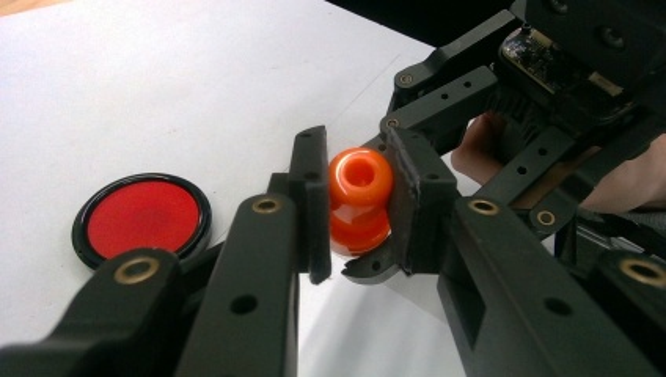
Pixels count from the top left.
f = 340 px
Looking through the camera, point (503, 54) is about 13.0 centimetres away.
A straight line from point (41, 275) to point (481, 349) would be 20.3 centimetres long.
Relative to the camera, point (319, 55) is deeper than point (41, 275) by 20.0 centimetres.
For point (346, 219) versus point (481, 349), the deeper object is point (346, 219).
